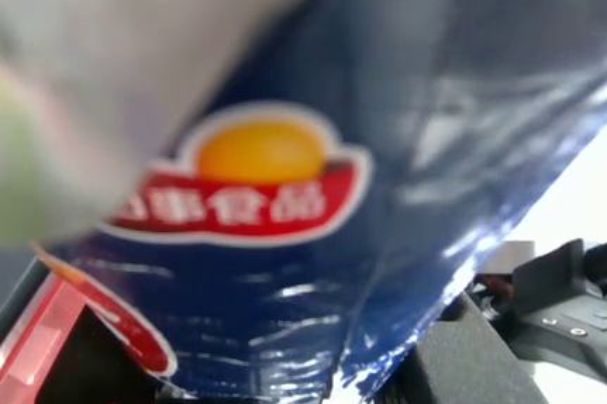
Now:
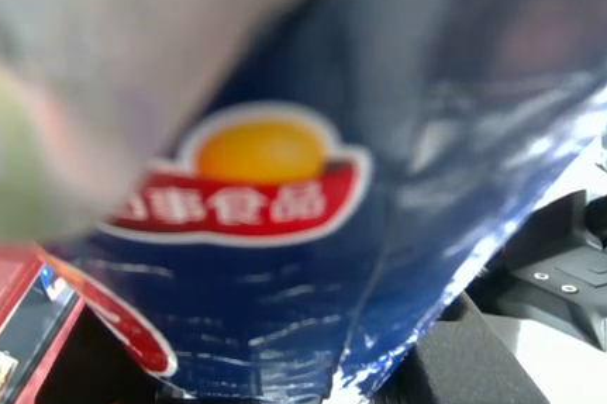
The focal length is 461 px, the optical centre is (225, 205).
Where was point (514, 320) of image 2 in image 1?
[529, 363]
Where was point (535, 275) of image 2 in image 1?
[544, 320]
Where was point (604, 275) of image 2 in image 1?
out of view
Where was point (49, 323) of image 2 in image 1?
hidden
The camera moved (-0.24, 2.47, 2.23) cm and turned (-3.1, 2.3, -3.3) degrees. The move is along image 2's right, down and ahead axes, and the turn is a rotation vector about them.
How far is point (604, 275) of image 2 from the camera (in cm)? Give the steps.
In image 1: out of view, so can't triangulate
Depth by eye ≈ 24.3 cm
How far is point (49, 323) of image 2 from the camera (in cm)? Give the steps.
In image 1: hidden, so can't triangulate
Depth by eye ≈ 50.0 cm
